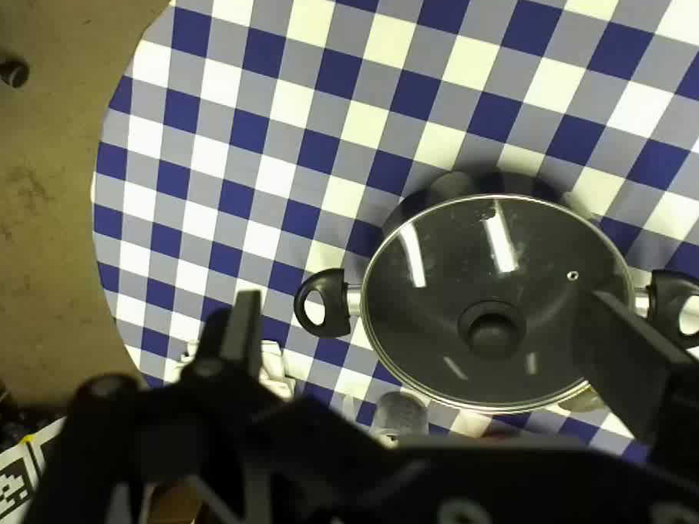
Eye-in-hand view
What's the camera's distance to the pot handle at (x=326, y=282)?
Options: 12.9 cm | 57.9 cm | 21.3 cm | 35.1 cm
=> 57.9 cm
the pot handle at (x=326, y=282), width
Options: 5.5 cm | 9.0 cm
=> 5.5 cm
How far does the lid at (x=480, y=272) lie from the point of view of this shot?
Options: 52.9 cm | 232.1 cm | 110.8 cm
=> 52.9 cm
